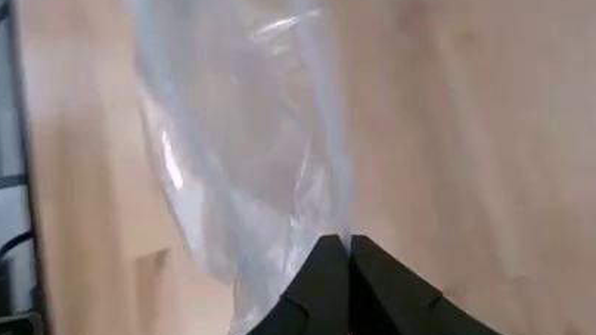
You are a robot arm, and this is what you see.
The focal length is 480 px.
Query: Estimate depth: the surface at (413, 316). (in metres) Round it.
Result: 0.07
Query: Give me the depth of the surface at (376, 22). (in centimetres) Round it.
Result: 20
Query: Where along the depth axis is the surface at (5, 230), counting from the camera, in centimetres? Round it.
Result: 66
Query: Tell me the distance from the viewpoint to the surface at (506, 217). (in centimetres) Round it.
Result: 16
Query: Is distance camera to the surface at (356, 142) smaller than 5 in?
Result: no
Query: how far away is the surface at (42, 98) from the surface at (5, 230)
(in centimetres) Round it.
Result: 41
